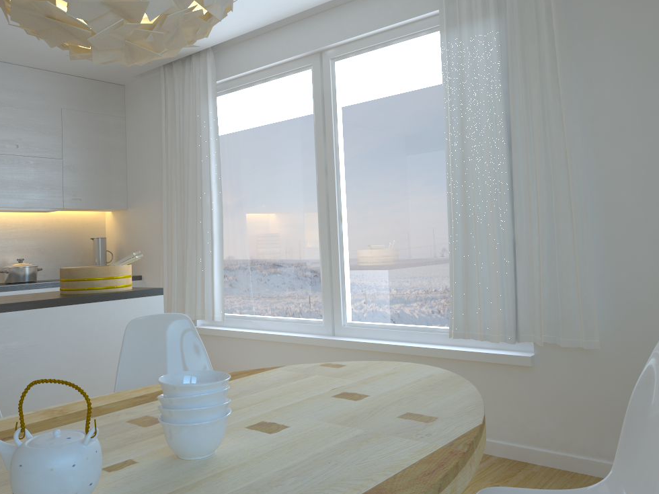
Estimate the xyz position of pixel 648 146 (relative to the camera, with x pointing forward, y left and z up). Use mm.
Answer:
(2689, -1448, 458)

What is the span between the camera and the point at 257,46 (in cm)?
428

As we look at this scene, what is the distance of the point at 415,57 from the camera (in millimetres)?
3546

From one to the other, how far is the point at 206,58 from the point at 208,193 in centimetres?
107

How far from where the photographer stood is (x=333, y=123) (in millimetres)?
3934

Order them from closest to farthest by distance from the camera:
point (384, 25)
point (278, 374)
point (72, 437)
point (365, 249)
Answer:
point (72, 437)
point (278, 374)
point (384, 25)
point (365, 249)

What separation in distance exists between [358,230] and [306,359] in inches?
37.7

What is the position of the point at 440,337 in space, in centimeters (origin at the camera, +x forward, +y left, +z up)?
(348, -64, -52)

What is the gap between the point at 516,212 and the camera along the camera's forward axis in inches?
118

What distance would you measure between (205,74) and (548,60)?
2.72m

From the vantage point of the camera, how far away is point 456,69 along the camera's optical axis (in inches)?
128

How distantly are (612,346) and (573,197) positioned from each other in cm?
72

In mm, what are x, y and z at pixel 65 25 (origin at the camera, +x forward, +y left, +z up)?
(1198, 545, 457)

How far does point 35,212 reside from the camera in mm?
5040

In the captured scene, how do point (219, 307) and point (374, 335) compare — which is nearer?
point (374, 335)

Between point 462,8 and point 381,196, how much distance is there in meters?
1.20

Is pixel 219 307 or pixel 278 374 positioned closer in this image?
pixel 278 374

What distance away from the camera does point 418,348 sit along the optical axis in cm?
345

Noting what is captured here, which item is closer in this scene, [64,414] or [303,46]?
[64,414]

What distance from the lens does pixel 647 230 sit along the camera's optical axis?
107 inches

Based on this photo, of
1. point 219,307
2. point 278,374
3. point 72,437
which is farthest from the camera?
point 219,307

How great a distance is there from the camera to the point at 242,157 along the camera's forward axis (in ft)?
14.9

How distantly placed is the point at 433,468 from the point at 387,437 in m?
0.20
